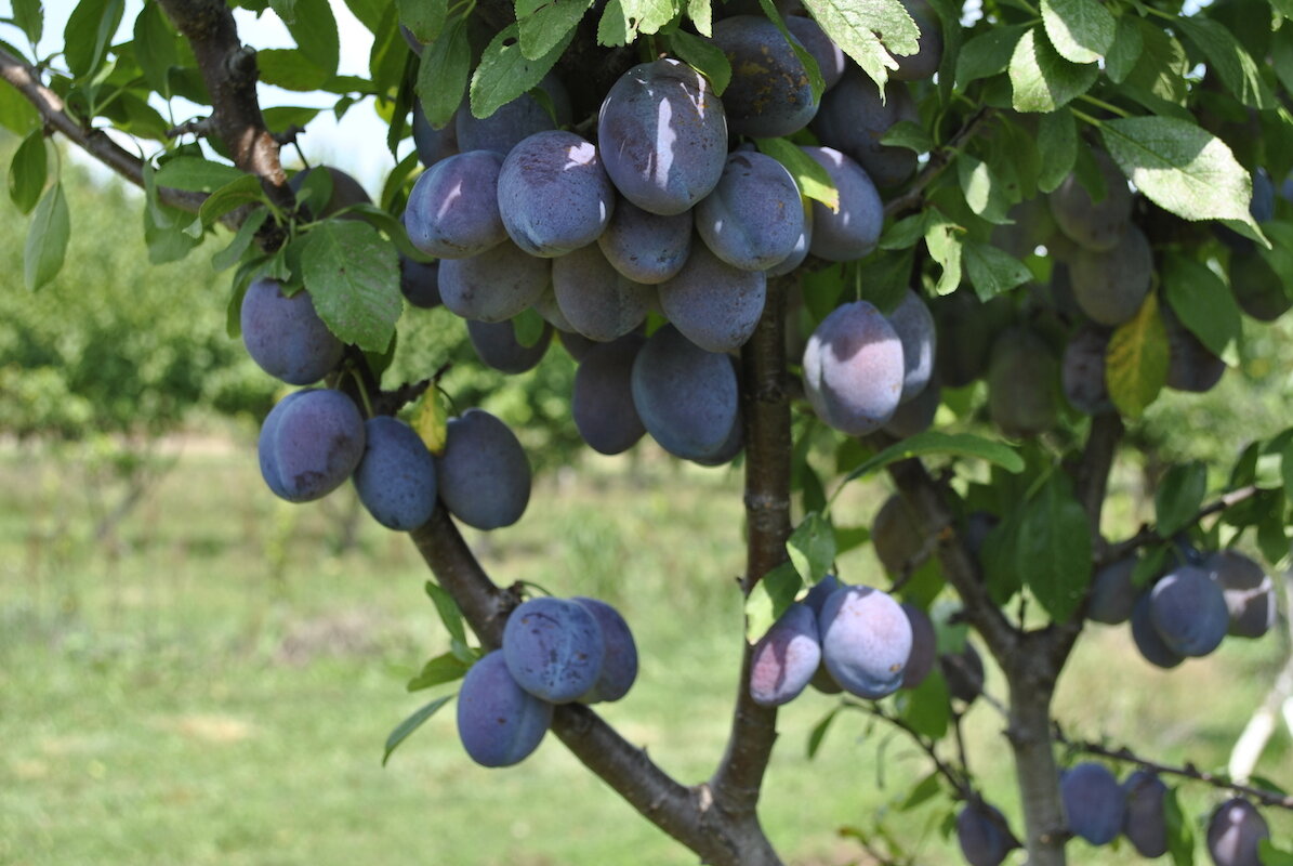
The span of the dark blue plum at pixel 662,136 from edge to edge is 0.037 metres.
The span of the thick branch at pixel 762,536 from edge to edge is 0.014 metres.
Measured point to point, the dark blue plum at pixel 662,136 and the thick branch at pixel 762,536 are 0.190 metres apart.
Of the dark blue plum at pixel 662,136 and the green leaf at pixel 942,448, the camera is closer to the dark blue plum.
At its longest, the cluster of plums at pixel 373,443 measures roughly 0.114 metres.
